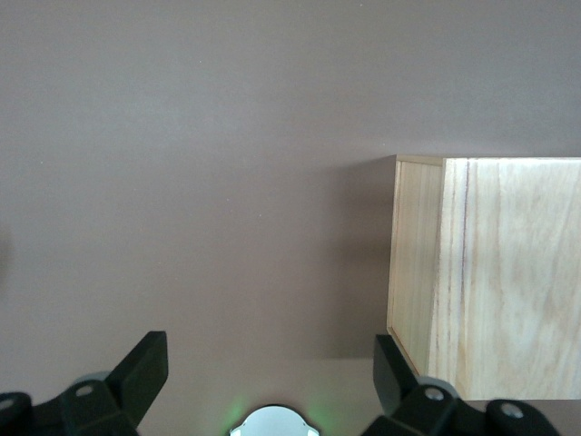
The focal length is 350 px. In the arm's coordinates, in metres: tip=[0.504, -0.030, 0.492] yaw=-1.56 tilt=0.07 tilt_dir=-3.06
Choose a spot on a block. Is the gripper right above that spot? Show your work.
Block: pixel (485, 299)
Spot straight below the gripper: (286, 212)
Offset right in the image ≈ 0.268 m
Offset up in the image ≈ -0.095 m
Image right, in the arm's axes = (cos(yaw), sin(yaw)) = (cos(-1.56), sin(-1.56)) = (0.011, -1.000)
Image up, in the arm's axes = (-sin(yaw), cos(yaw)) = (1.000, 0.011)
Move = offset right × image right + offset up × image up = 0.268 × (0.011, -1.000) + (-0.095) × (1.000, 0.011) = (-0.092, -0.269) m
Target = tip + move = (0.504, -0.030) + (-0.092, -0.269) = (0.412, -0.299) m
Distance to move = √((-0.092)² + (-0.269)²) = 0.284 m
Lined up (within 0.02 m)? 0.284 ≥ 0.02, so no
